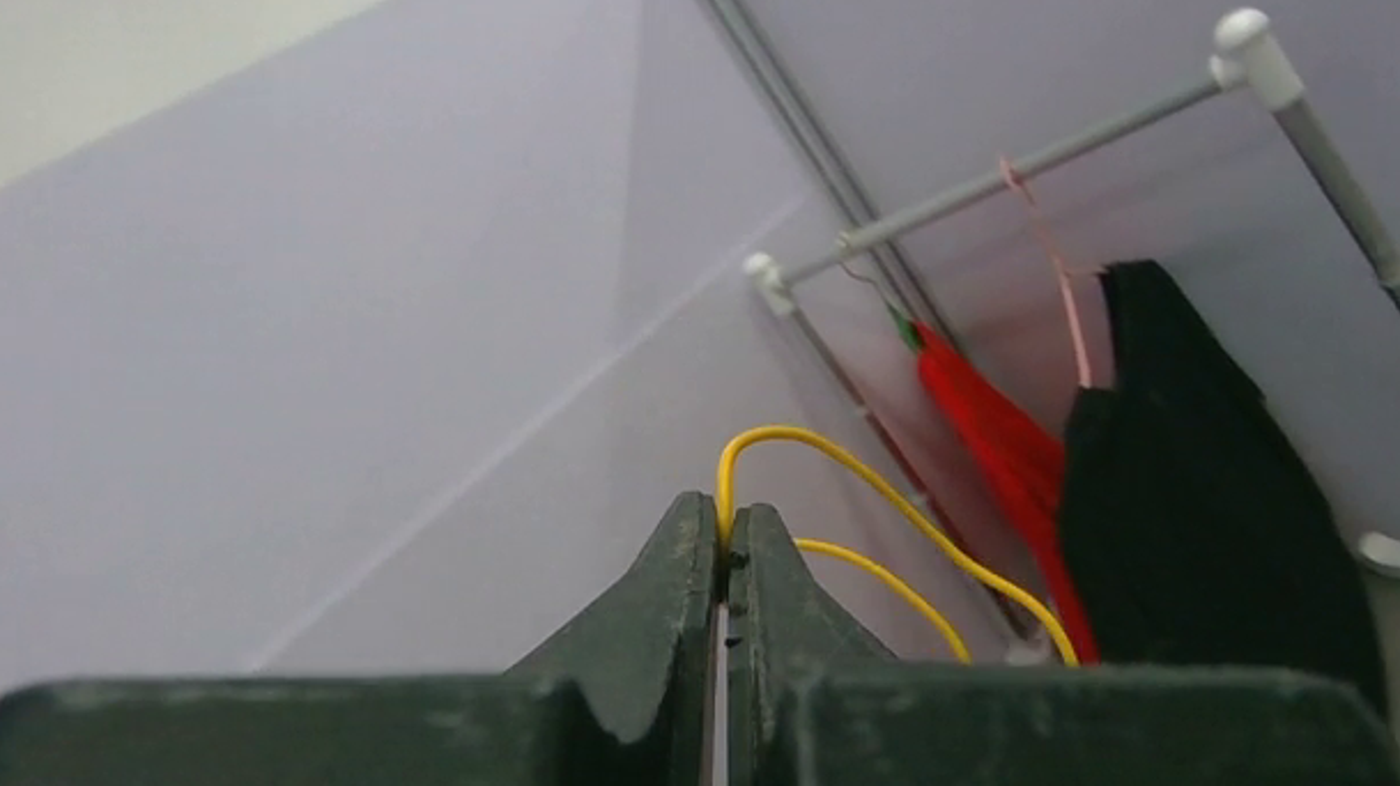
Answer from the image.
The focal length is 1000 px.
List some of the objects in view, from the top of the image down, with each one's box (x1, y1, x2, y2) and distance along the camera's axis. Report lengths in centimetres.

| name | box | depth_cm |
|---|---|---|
| black garment | [1060, 262, 1386, 712] | 78.5 |
| red garment | [915, 324, 1099, 662] | 92.7 |

